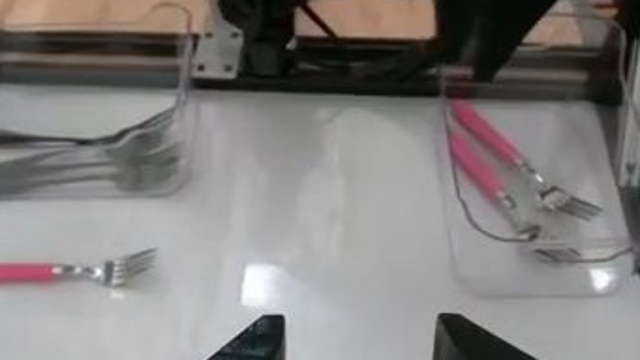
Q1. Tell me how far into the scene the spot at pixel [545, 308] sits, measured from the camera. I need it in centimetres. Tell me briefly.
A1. 52.0 cm, roughly.

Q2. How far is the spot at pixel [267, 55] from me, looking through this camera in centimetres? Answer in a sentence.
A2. I'd estimate 66.4 cm.

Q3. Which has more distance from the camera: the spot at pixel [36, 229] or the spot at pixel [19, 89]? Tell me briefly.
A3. The spot at pixel [19, 89], I'd say.

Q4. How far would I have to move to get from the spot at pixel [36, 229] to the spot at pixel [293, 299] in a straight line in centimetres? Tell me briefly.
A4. Looks like 25.9 cm.

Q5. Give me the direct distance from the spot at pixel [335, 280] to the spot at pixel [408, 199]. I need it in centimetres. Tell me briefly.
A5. roughly 11.5 cm

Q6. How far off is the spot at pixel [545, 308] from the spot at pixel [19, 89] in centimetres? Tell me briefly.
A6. Roughly 59.7 cm.

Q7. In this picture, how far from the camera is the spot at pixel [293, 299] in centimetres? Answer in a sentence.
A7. It's about 52.6 cm away.

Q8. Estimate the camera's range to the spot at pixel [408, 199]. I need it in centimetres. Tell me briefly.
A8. 59.4 cm or so.

